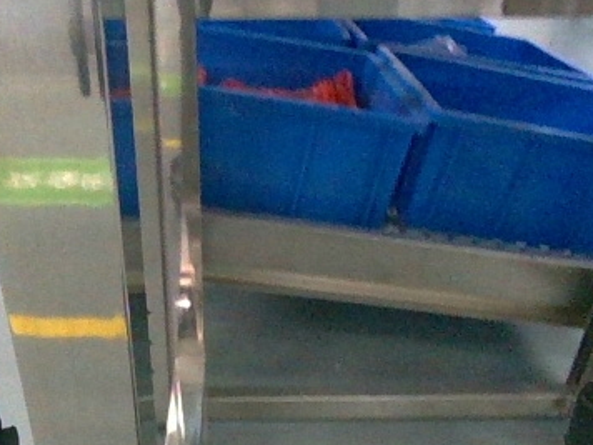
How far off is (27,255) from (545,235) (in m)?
0.92

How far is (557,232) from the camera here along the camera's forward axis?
3.269 feet

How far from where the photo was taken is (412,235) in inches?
36.56

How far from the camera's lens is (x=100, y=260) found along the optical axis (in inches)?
7.10

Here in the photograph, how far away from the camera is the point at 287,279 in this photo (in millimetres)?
920

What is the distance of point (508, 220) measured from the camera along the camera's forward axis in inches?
38.38

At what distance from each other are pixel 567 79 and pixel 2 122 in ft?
4.33

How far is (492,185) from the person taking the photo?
94.2 centimetres

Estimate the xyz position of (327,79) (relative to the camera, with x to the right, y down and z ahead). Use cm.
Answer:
(4.9, -24.1, 116.1)

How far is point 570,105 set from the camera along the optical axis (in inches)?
49.02

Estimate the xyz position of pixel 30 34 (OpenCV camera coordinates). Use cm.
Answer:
(-6.3, -4.5, 15.6)

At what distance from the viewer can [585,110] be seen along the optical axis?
4.105ft

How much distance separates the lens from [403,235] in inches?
36.28

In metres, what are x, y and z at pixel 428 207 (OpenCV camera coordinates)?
(0.179, -0.020, 0.947)
